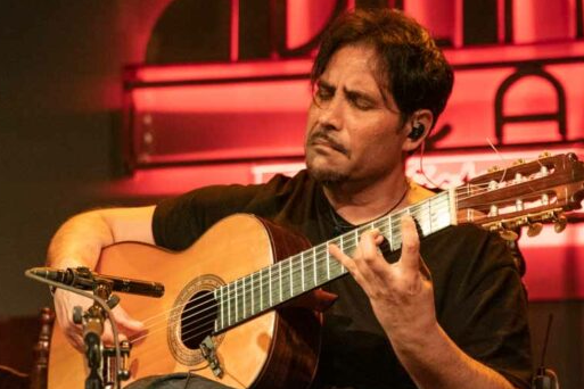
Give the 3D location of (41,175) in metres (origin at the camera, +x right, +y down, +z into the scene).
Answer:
(-0.79, -0.06, 4.24)

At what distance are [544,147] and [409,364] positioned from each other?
1.62 m

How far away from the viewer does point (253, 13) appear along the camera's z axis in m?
4.17

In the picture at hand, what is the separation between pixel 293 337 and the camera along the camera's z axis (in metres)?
2.63

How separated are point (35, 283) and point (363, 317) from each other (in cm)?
172

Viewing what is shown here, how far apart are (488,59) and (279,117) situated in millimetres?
639

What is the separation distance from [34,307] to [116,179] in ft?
1.55

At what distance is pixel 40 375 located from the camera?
3.53m

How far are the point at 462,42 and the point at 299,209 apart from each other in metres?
1.21

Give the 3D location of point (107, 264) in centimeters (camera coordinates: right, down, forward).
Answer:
(-43, 16, 316)

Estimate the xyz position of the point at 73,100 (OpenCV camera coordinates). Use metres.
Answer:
(-0.69, -0.30, 4.26)

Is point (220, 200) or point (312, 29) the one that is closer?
point (220, 200)

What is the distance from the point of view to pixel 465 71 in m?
3.99

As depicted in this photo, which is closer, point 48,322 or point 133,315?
point 133,315

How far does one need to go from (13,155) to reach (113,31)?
51 centimetres

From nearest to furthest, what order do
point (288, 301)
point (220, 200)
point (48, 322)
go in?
1. point (288, 301)
2. point (220, 200)
3. point (48, 322)

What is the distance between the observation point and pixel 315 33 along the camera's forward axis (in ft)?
13.5

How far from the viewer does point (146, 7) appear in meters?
4.26

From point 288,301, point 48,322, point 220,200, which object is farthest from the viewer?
point 48,322

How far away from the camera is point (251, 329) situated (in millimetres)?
2663

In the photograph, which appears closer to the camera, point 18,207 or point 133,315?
point 133,315

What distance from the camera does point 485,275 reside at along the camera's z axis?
2732mm

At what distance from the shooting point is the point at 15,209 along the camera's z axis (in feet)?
13.9
